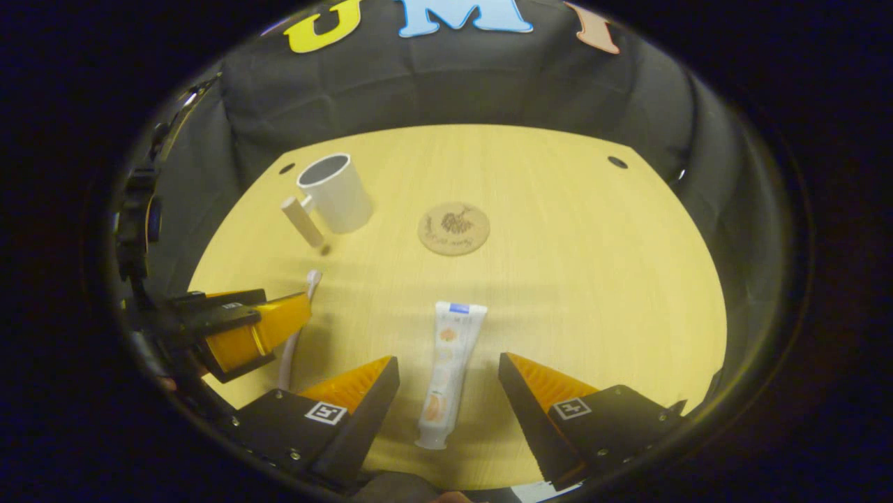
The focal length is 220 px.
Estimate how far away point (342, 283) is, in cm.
25.5
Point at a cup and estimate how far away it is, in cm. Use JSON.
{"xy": [330, 184], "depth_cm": 22.1}
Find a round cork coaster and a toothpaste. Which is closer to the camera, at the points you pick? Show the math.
Round cork coaster: at (454, 224), depth: about 29.8 cm
Toothpaste: at (460, 316), depth: about 21.1 cm
Compare the depths: 21.1 < 29.8
Closer: toothpaste
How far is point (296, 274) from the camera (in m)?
0.267
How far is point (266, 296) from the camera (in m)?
0.247
